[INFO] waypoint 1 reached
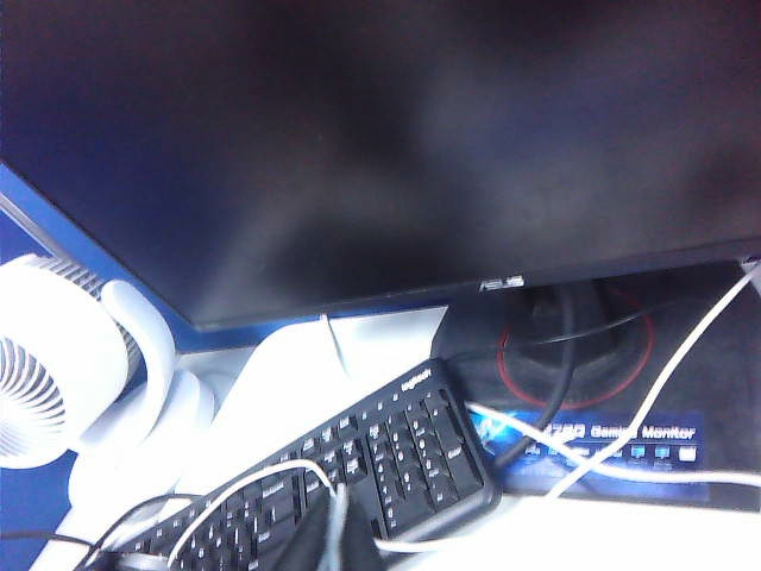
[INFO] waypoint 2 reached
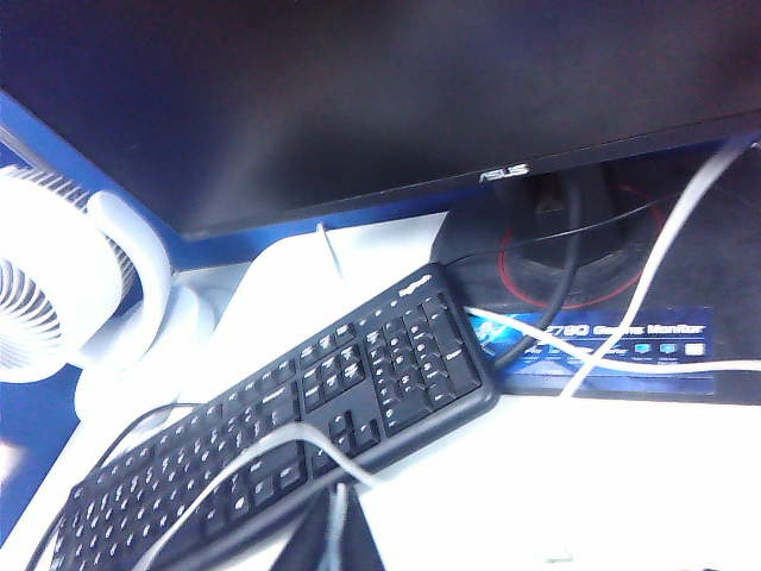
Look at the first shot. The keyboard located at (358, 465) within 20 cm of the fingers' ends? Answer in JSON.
{"value": false}
